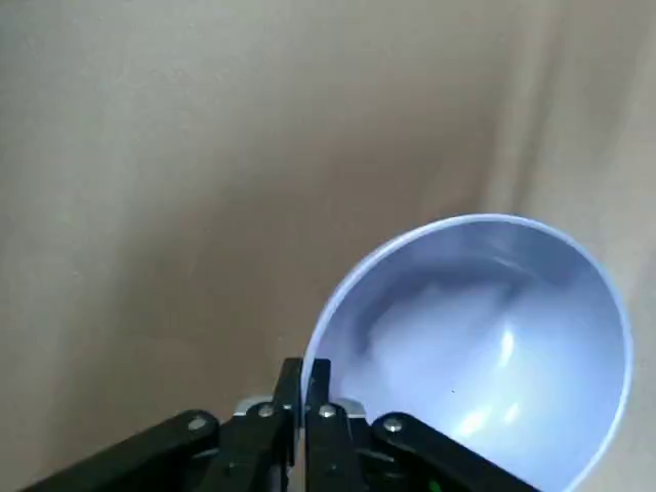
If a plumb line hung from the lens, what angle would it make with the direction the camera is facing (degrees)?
12
